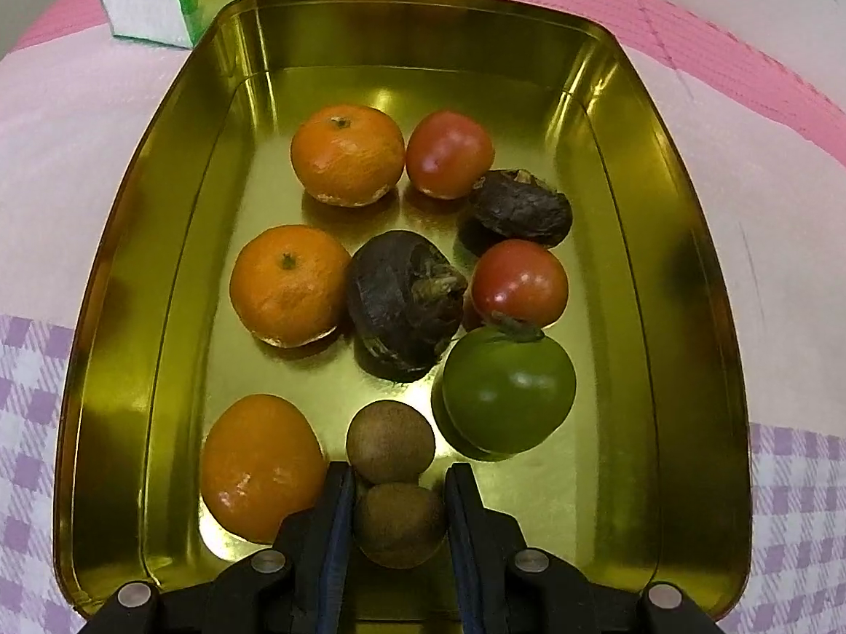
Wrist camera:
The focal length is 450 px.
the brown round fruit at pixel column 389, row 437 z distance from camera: 12 centimeters.
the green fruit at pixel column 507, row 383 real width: 4 centimeters.
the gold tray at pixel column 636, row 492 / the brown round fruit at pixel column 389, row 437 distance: 9 centimeters.
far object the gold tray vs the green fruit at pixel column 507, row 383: The gold tray.
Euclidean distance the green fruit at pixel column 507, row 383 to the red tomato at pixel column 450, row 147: 9 centimeters.
